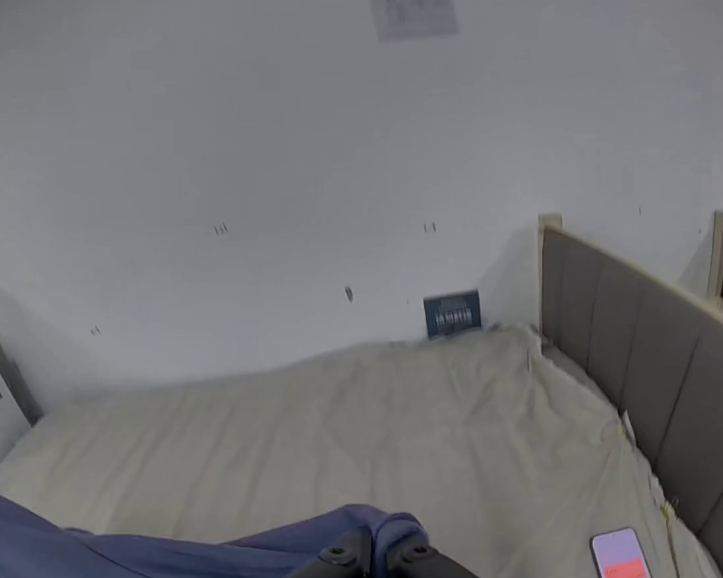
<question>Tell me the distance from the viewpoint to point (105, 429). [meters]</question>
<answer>I'd estimate 0.997 m.</answer>
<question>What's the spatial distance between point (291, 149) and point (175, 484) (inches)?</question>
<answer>~36.2 in</answer>
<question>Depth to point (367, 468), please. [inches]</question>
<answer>26.3 in, roughly.</answer>
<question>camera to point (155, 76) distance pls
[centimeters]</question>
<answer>Depth: 94.0 cm.</answer>
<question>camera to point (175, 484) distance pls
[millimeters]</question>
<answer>It's about 711 mm away.</answer>
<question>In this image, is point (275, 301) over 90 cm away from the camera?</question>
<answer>yes</answer>
